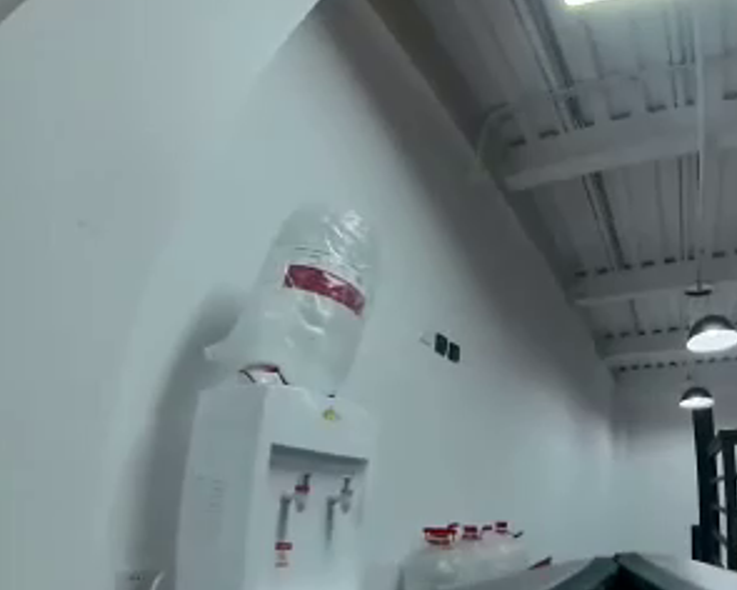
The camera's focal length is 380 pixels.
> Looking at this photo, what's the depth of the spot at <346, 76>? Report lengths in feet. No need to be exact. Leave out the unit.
6
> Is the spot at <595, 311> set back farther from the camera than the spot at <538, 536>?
Yes
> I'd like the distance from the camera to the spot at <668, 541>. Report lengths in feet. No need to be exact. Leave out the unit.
10
